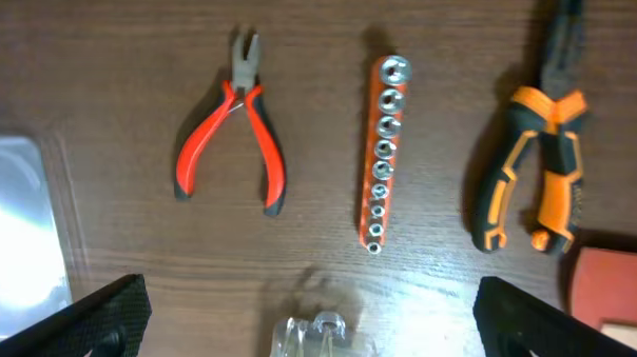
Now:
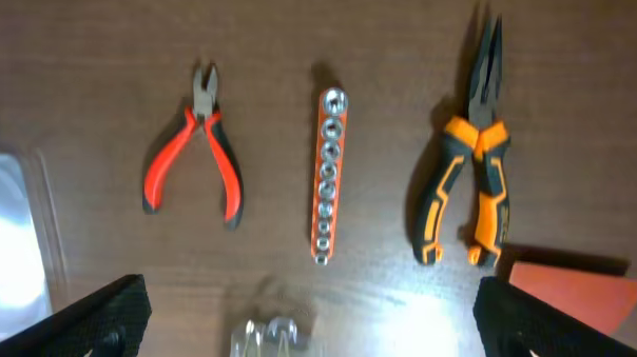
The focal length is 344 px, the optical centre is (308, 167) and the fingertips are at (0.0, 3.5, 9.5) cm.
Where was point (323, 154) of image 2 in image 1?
[379, 130]
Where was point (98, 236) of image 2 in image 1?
[124, 226]
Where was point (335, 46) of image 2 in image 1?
[392, 8]
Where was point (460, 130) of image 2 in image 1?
[531, 100]
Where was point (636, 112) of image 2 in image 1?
out of view
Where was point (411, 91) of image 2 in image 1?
[474, 57]
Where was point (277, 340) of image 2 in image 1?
[321, 337]
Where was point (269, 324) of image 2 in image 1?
[314, 320]
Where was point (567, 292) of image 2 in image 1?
out of view
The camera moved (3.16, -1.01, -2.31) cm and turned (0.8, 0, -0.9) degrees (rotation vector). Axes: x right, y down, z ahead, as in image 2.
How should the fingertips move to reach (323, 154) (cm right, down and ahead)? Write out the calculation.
Match in image 1: (379, 130)
Lens distortion: small
Without the rotation = (379, 130) rotated by (-0.8, 0, 0.9) degrees = (379, 136)
Parallax in x = 379 - 323 = 56 px
Pixels from centre = 379 - 308 = 71 px
Depth = (focal length * move right - pixels from centre * move ahead) / parallax = (344 * 3.16 - 71 * (-2.31)) / 56 = (1087.04 - (-164.01)) / 56 = 1251.05 / 56 = 22.3 cm
Right of the camera = (x - centre x) * depth / focal length = (323 - 308) * 22.3 / 344 = 1.0 cm
Down from the camera = (y - centre y) * depth / focal length = (154 - 167) * 22.3 / 344 = -0.8 cm
From the fingertips = (right, down, depth) - fingertips = (1.0, -0.8, 22.3) - (0.0, 3.5, 9.5) = (1.0, -4.3, 12.8) cm
If I closed now, would that point be between the fingertips? no
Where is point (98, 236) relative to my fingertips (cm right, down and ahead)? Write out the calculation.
Match in image 1: (124, 226)
Lens distortion: small
Without the rotation = (124, 226) rotated by (-0.8, 0, 0.9) degrees = (123, 228)
Parallax in x = 123 - 98 = 25 px
Pixels from centre = 123 - 308 = -185 px
Depth = (focal length * move right - pixels from centre * move ahead) / parallax = (344 * 3.16 - (-185) * (-2.31)) / 25 = (1087.04 - 427.35) / 25 = 659.69 / 25 = 26.4 cm
Right of the camera = (x - centre x) * depth / focal length = (98 - 308) * 26.4 / 344 = -16.1 cm
Down from the camera = (y - centre y) * depth / focal length = (236 - 167) * 26.4 / 344 = 5.3 cm
From the fingertips = (right, down, depth) - fingertips = (-16.1, 5.3, 26.4) - (0.0, 3.5, 9.5) = (-16.1, 1.8, 16.9) cm
If I closed now, would that point be between the fingertips? no
